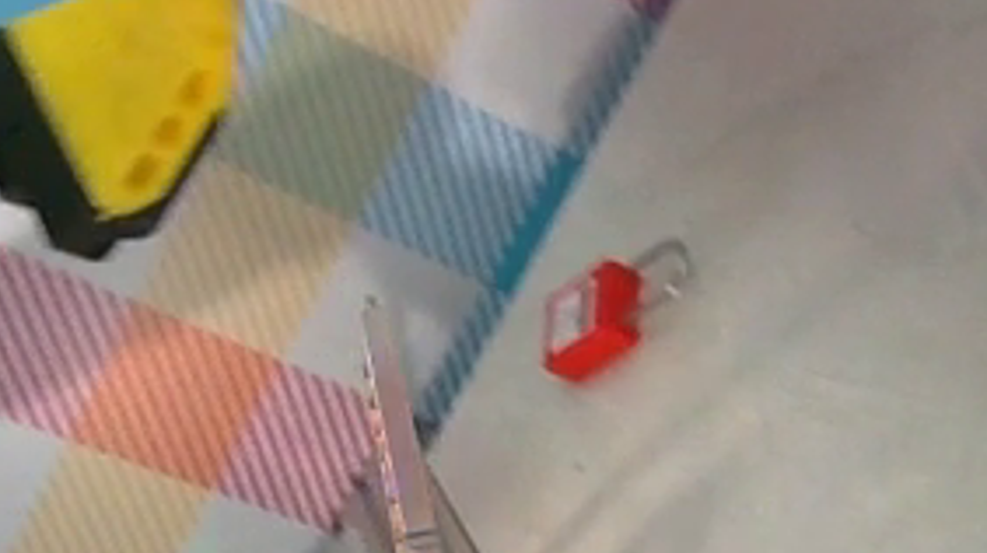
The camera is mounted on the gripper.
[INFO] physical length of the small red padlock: 76 millimetres
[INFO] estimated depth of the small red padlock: 593 millimetres
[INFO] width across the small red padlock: 37 millimetres
